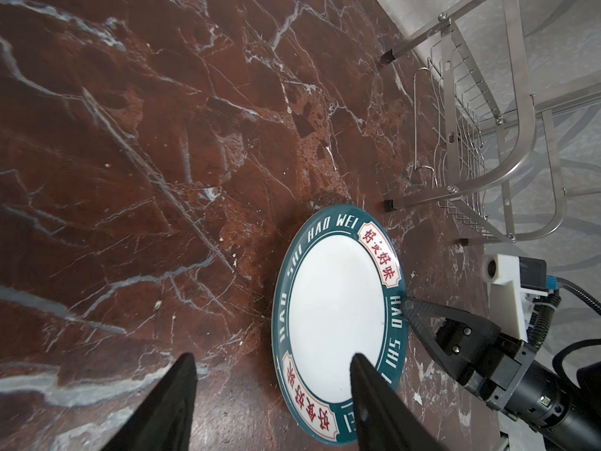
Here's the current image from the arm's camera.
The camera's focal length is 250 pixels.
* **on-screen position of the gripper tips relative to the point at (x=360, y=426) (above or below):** above
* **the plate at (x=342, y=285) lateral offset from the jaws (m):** 0.068 right
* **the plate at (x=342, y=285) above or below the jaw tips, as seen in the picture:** above
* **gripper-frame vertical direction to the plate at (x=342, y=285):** down
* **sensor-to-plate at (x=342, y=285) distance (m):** 0.263
